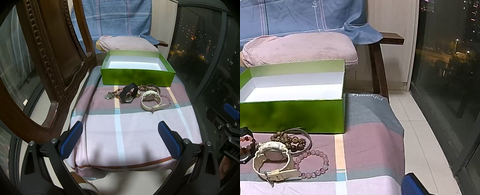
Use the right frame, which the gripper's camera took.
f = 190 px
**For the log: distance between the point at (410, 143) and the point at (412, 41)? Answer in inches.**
Estimated: 26.5 in.

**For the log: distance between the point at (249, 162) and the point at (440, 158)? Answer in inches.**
Estimated: 34.0 in.

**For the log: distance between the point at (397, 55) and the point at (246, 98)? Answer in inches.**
Estimated: 40.6 in.

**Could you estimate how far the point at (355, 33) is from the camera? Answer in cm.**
Roughly 96.5 cm.

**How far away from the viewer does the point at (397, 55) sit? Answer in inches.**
The camera is 50.1 in from the point at (397, 55).

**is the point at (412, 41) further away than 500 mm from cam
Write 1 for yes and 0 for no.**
1

